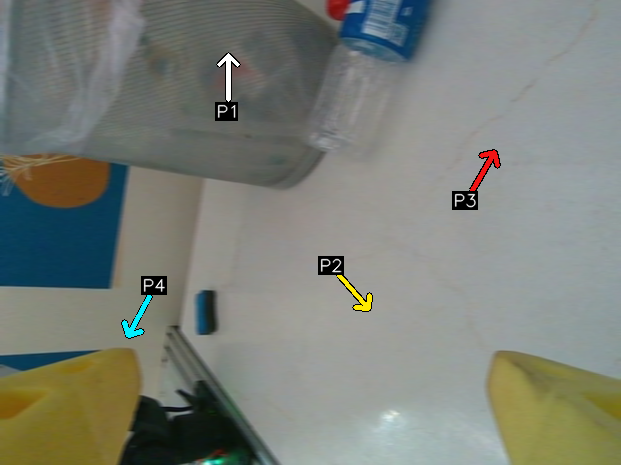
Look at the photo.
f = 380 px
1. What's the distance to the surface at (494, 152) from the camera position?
26.2cm
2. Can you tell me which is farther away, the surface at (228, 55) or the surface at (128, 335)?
the surface at (128, 335)
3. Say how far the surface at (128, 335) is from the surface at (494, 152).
75.2cm
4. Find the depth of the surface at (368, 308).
34.4cm
